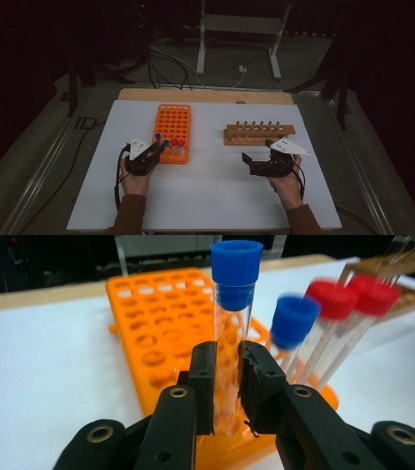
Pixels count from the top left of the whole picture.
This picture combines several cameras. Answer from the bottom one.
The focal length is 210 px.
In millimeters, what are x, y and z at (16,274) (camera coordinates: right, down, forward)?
(-1006, -413, 1118)

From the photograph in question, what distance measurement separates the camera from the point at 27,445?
0.153 metres

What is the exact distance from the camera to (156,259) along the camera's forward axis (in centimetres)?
204.5

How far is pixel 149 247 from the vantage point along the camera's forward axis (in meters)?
1.530

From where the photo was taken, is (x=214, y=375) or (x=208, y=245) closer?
(x=214, y=375)

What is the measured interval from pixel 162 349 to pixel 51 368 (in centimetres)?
12.8

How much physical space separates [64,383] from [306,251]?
4.706 ft

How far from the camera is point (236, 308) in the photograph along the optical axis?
0.062 meters

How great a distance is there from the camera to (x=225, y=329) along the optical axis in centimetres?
6.7

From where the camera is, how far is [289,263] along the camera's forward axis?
534mm

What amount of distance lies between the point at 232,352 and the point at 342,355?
0.078m

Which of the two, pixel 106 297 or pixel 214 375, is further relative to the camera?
pixel 106 297

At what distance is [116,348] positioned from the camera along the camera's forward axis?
0.237 meters

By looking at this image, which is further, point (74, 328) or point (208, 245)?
point (208, 245)

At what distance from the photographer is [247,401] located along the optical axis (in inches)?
3.34

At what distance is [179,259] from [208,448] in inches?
89.66

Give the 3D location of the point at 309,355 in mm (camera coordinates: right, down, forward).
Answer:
(52, 1, 107)
